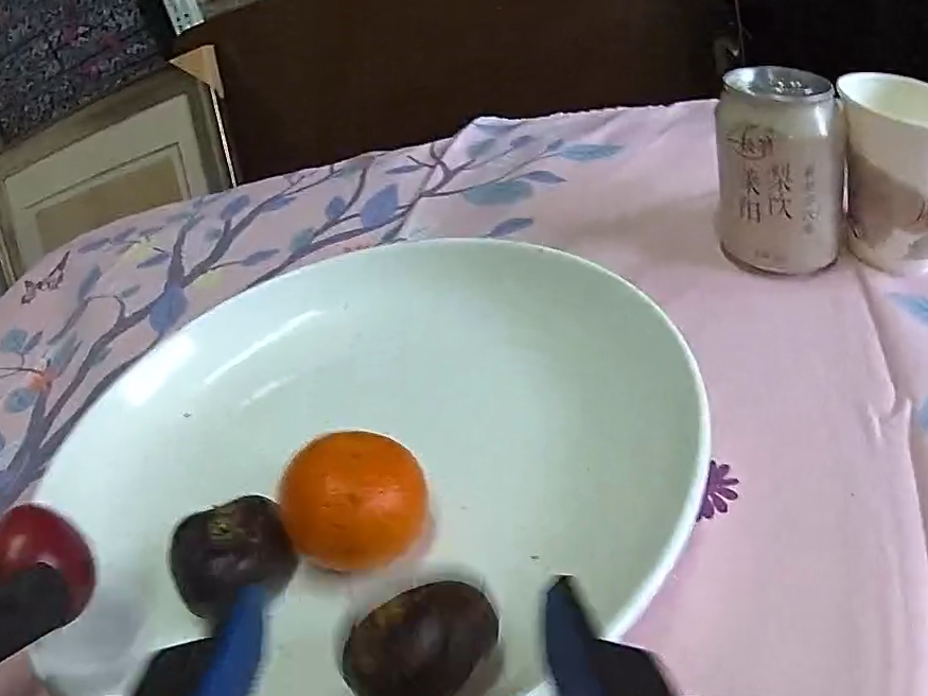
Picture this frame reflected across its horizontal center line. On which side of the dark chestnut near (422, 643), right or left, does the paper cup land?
Right.
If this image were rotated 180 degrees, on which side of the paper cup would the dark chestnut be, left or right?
Right.
